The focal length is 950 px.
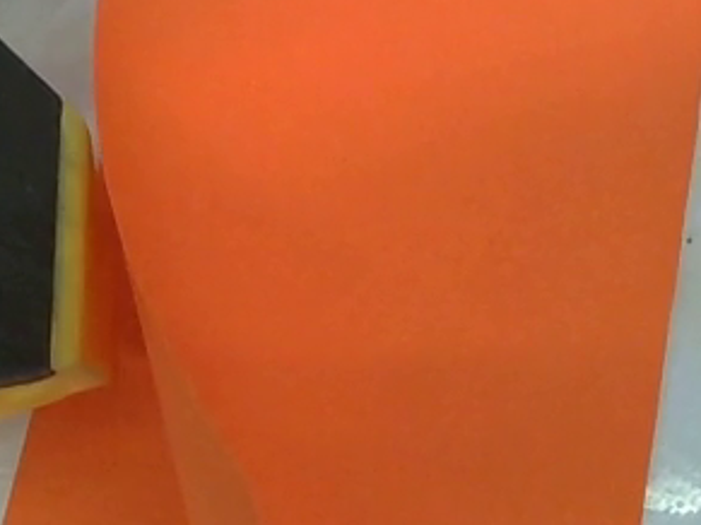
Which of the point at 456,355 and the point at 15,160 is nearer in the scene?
the point at 15,160

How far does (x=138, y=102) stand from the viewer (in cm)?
16.0

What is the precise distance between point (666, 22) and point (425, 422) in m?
0.079

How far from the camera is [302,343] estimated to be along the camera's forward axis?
15.0cm

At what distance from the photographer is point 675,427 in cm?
14.9

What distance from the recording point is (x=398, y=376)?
0.148 m

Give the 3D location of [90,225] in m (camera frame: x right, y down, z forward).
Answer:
(-0.033, -0.005, 0.116)

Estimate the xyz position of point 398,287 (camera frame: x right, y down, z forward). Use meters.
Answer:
(0.007, 0.004, 0.152)

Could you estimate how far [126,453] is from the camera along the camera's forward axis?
0.145 metres

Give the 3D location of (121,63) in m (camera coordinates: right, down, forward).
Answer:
(-0.040, -0.034, 0.162)

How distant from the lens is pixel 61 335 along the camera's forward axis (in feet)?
0.347

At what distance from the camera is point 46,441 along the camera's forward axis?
145mm

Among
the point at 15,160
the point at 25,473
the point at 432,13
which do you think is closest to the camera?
the point at 15,160

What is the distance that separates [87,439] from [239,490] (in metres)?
0.025

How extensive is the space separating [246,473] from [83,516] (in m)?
0.026

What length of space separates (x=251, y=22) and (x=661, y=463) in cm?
9.7

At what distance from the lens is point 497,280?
153mm

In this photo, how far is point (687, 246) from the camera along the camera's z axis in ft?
0.513

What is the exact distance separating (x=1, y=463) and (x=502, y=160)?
0.308ft

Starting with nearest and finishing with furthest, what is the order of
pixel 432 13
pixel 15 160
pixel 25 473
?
pixel 15 160 < pixel 25 473 < pixel 432 13

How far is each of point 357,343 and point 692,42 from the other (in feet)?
0.250

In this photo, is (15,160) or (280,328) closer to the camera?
(15,160)

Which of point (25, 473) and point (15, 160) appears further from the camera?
point (25, 473)
